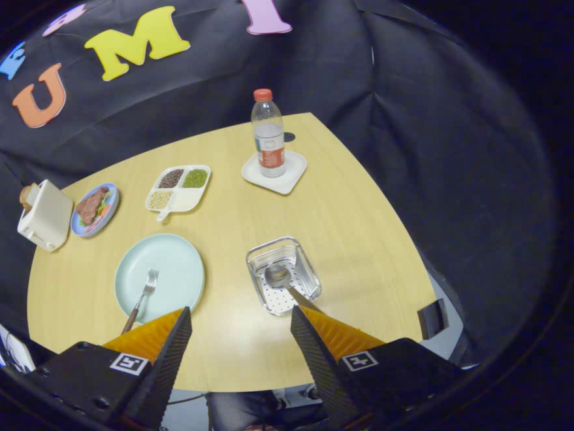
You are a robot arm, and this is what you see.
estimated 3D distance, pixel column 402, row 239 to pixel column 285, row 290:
26.2 centimeters
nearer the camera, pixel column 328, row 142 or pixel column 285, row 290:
pixel column 285, row 290
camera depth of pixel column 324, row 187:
47.4 centimeters
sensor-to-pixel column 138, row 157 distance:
60.4 centimeters
